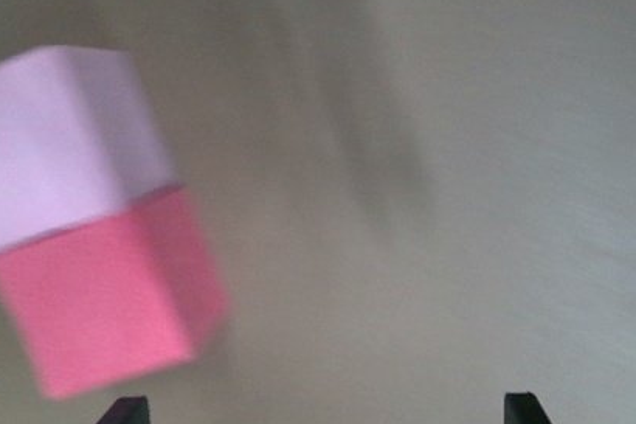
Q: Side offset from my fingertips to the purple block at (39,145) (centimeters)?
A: 10.5 cm left.
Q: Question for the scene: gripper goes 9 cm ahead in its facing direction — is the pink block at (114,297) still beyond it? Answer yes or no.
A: No.
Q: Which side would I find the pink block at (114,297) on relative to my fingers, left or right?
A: Left.
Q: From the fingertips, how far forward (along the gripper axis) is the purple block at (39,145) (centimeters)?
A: 5.6 cm.
